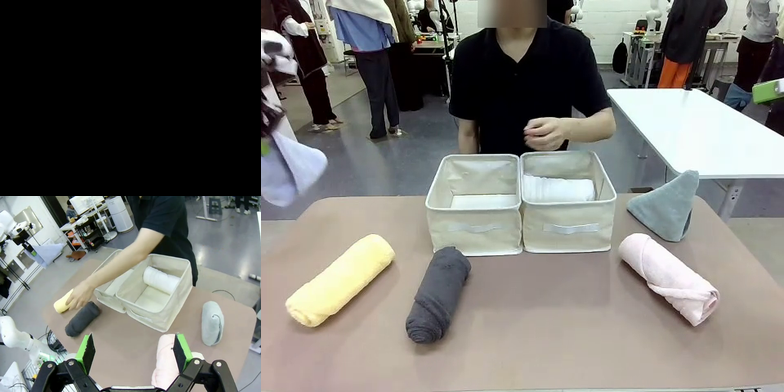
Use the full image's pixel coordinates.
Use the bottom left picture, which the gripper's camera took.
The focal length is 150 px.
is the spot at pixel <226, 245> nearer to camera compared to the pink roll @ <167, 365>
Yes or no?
No
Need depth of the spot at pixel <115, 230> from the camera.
338.5 cm
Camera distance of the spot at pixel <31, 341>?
74.5 cm
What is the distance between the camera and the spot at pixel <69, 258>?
333.0 cm
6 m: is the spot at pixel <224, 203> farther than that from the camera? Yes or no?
No
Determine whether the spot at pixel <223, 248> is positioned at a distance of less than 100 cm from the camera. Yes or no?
No
